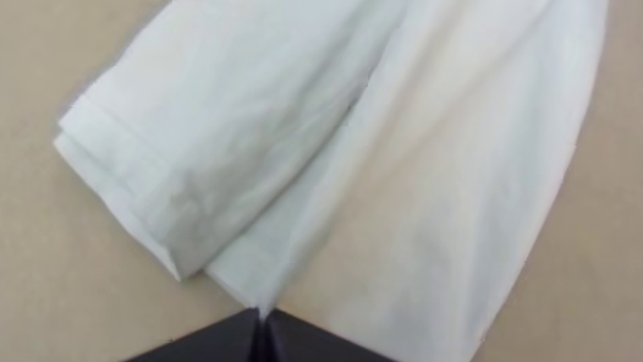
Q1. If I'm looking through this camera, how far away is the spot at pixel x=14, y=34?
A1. 21 cm.

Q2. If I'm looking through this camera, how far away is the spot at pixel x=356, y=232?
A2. 17 cm.

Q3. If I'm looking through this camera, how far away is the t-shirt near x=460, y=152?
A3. 17 cm.

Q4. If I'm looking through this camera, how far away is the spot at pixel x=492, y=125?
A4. 17 cm.

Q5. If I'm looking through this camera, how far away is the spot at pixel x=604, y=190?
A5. 18 cm.

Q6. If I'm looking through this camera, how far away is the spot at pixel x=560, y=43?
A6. 18 cm.

